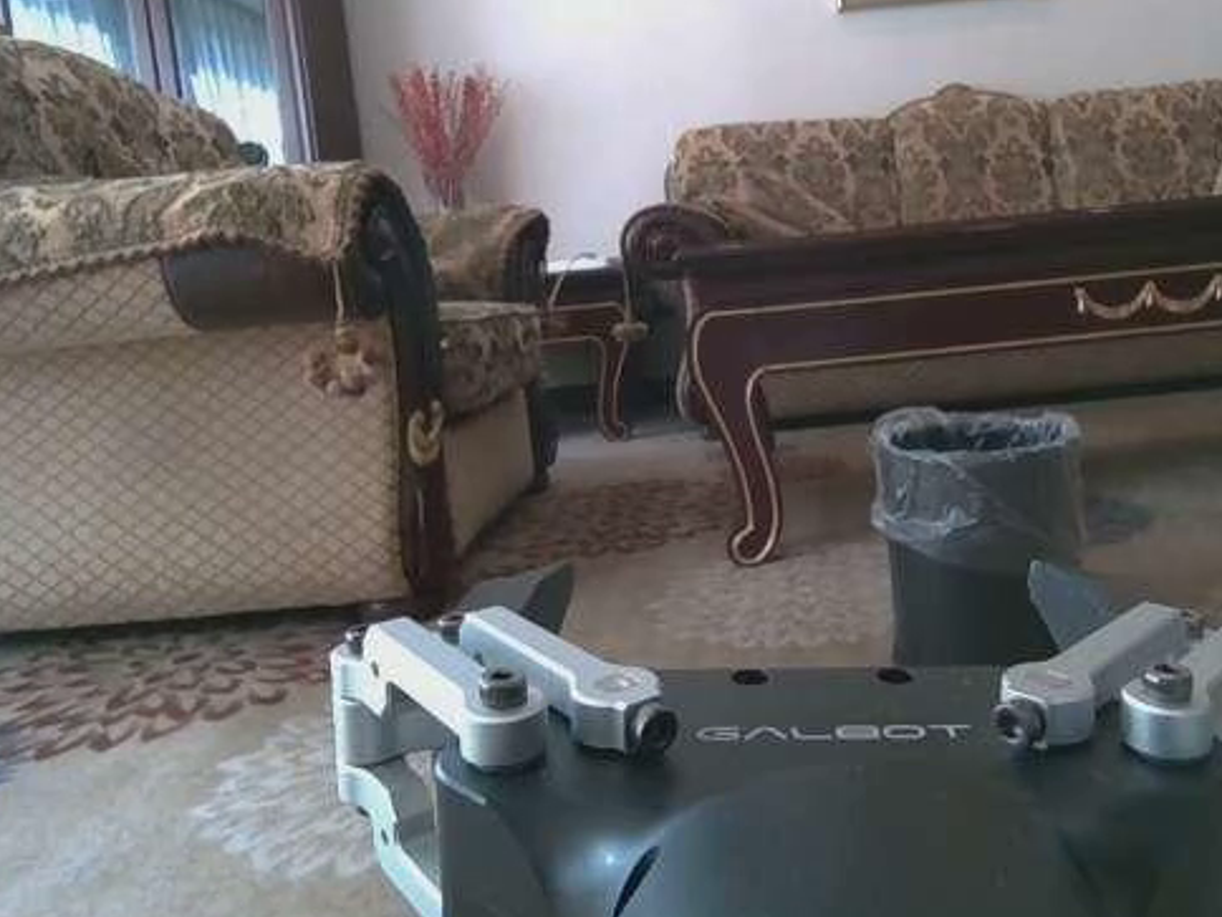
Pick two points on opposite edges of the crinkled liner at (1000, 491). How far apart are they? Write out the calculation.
True size: about 21.7 cm
Edge pixels: (876, 489), (1080, 493)
Size in the image = sqrt((1080 - 876)^2 + (493 - 489)^2) = 204 px
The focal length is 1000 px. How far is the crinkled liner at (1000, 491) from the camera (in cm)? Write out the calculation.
Depth = focal length * true size / size in the image = 1000 * 21.7 / 204 = 106.4 cm
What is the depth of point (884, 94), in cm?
362.1
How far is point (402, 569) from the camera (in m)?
1.416
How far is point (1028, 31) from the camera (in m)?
3.600
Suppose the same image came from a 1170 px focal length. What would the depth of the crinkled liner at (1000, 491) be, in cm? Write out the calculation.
Depth = focal length * true size / size in the image = 1170 * 21.7 / 204 = 124.5 cm
